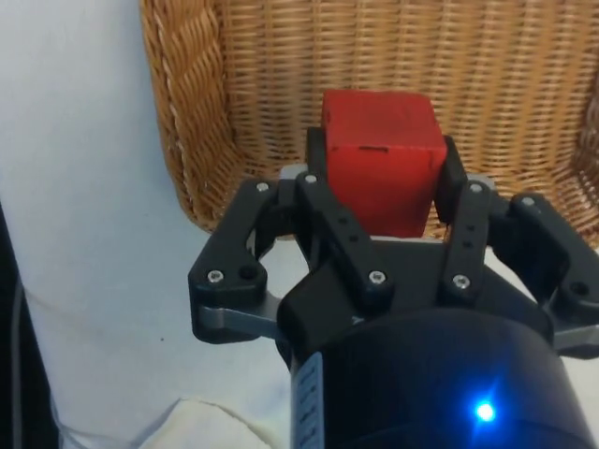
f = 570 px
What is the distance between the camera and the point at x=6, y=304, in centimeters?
The point at x=6, y=304 sits about 53.5 centimeters away.

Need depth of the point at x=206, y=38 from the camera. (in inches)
Looks like 13.5 inches.

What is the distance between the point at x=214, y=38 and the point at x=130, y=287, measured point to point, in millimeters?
Roughly 245 millimeters in a straight line.

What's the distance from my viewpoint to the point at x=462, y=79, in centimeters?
I'd say 36.4 centimeters.

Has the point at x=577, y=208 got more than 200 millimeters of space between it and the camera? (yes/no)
Yes

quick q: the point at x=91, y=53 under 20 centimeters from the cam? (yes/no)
No

